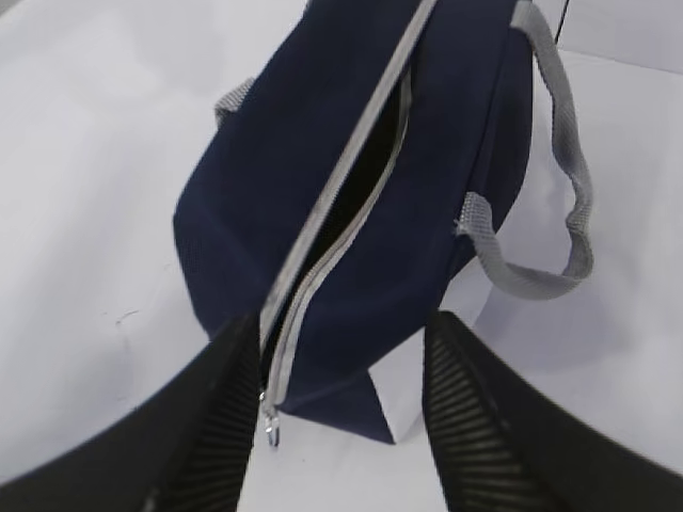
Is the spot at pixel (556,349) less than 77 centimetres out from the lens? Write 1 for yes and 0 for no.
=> 1
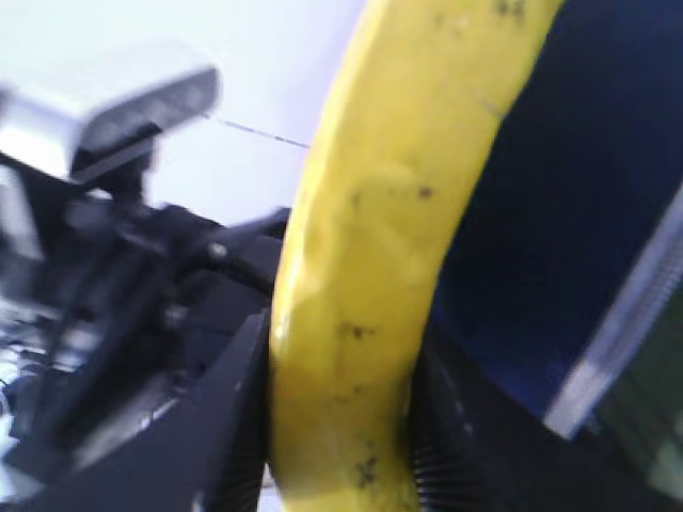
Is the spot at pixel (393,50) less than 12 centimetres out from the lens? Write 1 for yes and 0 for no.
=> 1
